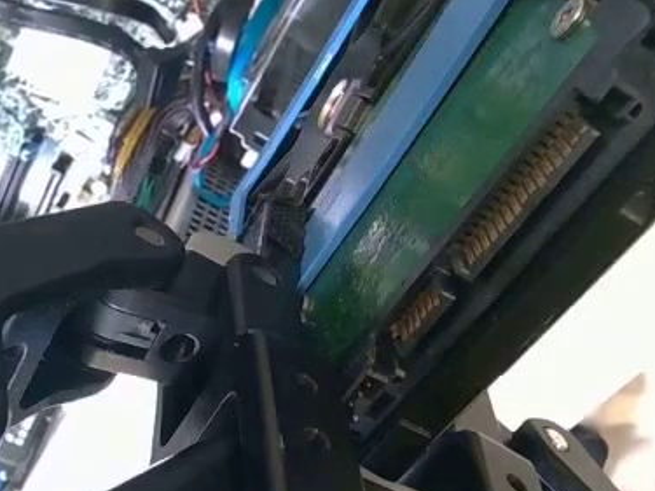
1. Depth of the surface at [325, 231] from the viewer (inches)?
5.2 in
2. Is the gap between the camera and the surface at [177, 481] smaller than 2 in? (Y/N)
N
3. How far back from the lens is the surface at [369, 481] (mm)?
89 mm
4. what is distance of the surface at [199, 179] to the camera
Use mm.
312 mm
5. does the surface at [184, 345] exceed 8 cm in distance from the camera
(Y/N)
Y
